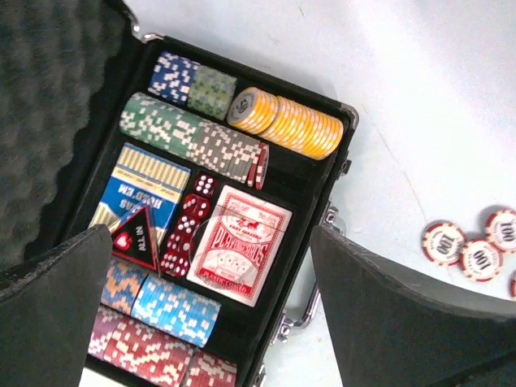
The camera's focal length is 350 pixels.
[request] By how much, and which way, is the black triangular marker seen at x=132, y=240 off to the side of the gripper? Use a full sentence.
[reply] Compared with the fingertips, the black triangular marker seen at x=132, y=240 sits off to the side by 6.7 centimeters to the left.
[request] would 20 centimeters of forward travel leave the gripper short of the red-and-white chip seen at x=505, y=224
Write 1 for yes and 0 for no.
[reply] 0
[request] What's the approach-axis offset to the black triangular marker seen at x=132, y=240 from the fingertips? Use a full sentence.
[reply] Along the gripper's pointing direction, the black triangular marker seen at x=132, y=240 lies ahead of the fingertips by 8.0 centimeters.
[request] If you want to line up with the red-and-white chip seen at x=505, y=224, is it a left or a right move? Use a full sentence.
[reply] From the hand's current position, the red-and-white chip seen at x=505, y=224 is to the right.
